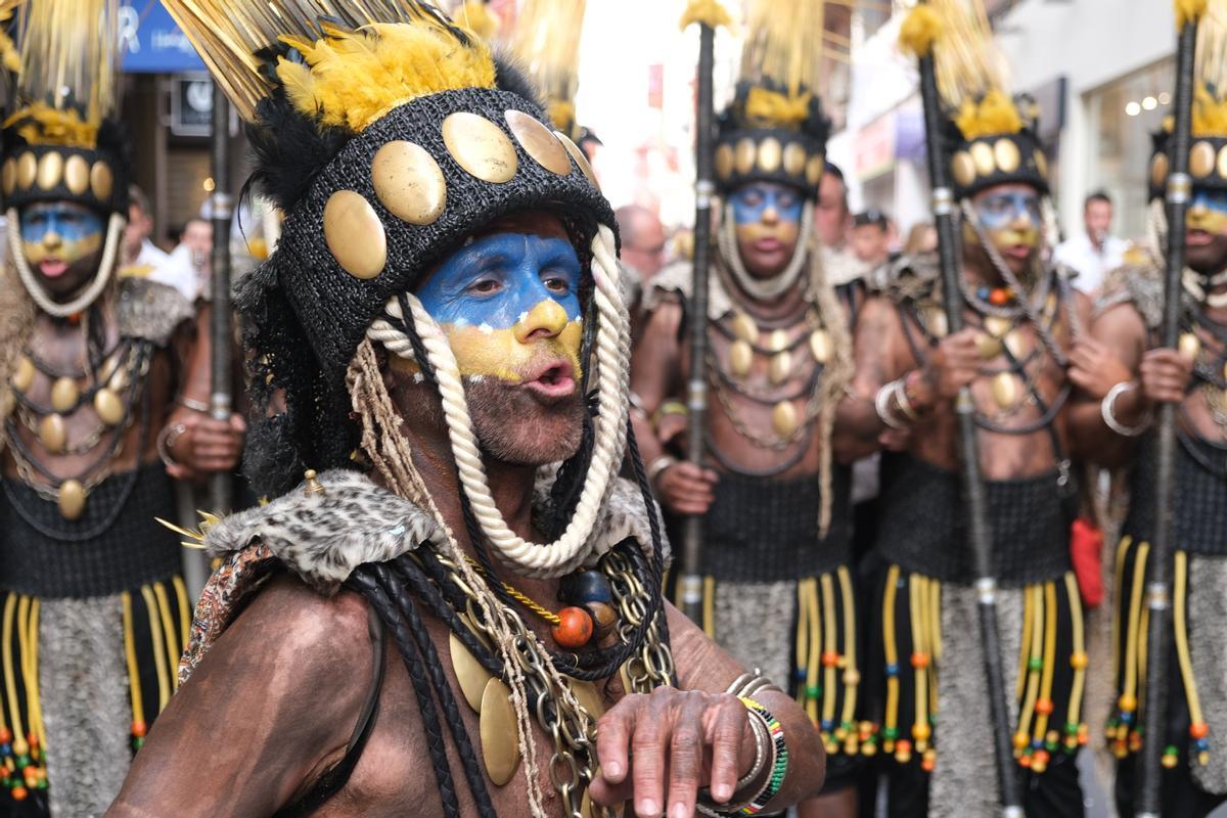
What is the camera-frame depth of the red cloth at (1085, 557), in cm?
446.9
